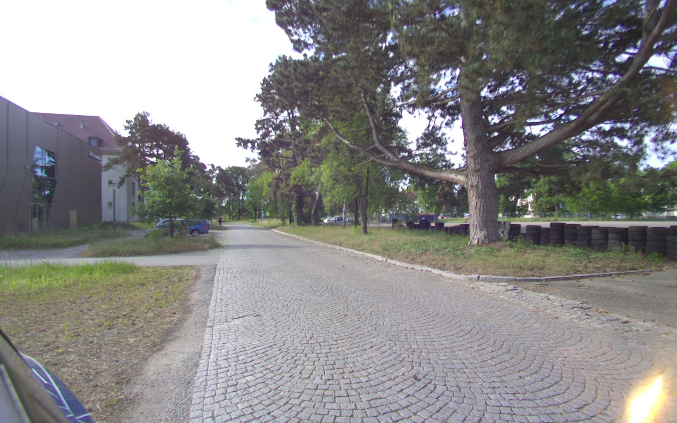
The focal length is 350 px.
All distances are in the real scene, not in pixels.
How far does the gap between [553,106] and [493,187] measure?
223 inches

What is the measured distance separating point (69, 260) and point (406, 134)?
1911cm

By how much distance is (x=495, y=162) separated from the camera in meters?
11.9

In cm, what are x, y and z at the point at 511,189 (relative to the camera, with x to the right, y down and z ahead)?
(918, -103, 1811)

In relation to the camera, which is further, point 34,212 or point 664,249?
point 34,212

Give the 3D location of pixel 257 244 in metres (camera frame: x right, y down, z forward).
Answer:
(-4.24, 1.85, 19.66)

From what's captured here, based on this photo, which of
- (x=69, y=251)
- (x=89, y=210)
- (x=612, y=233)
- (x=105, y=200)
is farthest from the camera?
(x=105, y=200)

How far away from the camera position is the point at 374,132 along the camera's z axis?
1689cm

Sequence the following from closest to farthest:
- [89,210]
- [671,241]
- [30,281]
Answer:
[30,281] < [671,241] < [89,210]

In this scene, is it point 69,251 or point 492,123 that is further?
point 69,251

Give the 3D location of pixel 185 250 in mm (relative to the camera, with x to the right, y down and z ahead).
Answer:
(-6849, 1824, 16380)

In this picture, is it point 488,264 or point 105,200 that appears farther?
point 105,200

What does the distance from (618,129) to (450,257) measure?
10.5 meters

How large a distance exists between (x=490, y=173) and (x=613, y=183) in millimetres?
3300

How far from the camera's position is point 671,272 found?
8.31m

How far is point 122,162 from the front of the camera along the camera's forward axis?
52949mm

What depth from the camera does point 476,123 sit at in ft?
39.8

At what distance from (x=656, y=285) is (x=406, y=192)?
19.9 metres

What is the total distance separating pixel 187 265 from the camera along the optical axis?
1072cm

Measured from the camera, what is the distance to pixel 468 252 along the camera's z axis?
10335 mm

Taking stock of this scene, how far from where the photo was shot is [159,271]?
9.91 m

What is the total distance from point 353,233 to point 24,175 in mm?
27008

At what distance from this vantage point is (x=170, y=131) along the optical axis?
56668 mm
